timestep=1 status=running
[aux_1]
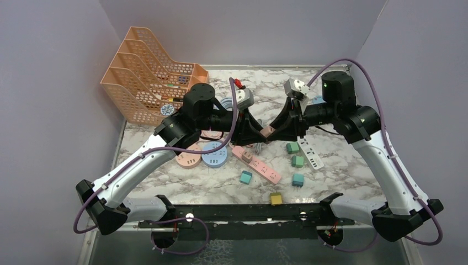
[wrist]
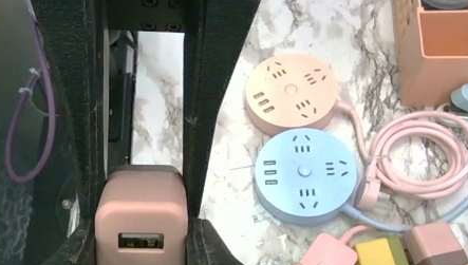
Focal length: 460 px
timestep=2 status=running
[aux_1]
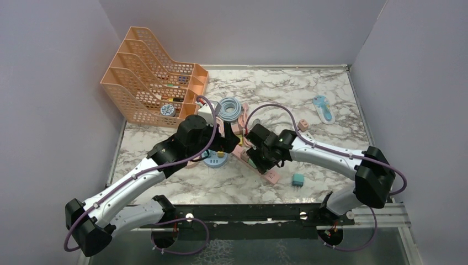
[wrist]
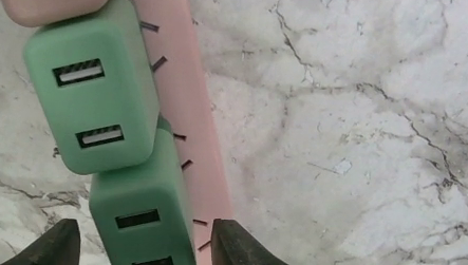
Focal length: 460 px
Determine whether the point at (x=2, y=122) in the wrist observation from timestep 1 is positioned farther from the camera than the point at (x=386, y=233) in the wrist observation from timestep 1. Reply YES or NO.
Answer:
YES
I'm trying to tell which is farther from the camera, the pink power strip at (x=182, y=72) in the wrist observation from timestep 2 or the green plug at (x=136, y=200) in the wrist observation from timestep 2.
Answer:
The pink power strip is the more distant one.
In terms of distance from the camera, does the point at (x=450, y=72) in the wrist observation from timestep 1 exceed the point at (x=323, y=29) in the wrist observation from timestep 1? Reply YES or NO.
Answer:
NO
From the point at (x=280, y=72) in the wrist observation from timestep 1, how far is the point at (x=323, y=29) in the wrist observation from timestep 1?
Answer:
roughly 0.112 m
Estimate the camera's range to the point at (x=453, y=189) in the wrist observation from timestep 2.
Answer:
Estimated at 0.234 m.
